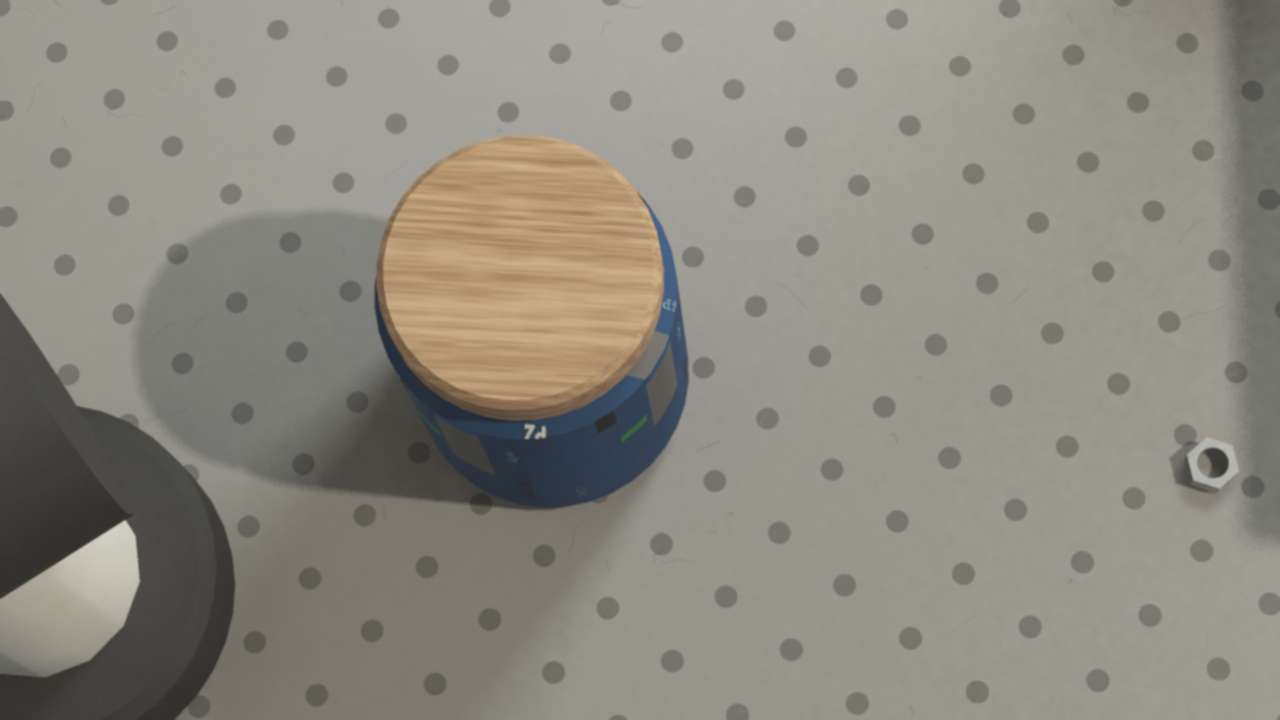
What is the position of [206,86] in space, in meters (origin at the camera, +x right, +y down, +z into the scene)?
(-0.128, -0.081, 0.836)

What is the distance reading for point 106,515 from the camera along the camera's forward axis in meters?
0.637

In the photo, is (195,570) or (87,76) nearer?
(195,570)

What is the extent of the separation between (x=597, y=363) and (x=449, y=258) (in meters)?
0.046

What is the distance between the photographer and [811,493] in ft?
2.608

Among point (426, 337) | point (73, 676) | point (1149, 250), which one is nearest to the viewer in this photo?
point (426, 337)

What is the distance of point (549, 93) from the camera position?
0.830 metres

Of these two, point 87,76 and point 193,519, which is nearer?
point 193,519

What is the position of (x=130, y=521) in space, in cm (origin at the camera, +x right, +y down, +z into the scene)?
(-13.8, 4.4, 76.7)

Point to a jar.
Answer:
[534, 320]

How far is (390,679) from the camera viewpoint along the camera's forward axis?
31.02 inches

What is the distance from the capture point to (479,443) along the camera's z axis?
72.5 centimetres

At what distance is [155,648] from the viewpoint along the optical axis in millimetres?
758

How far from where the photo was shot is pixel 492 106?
0.830 metres

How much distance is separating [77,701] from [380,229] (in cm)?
16.3

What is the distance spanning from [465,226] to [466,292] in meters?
0.017

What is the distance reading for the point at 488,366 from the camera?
695 millimetres

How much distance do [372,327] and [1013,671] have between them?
0.206 m
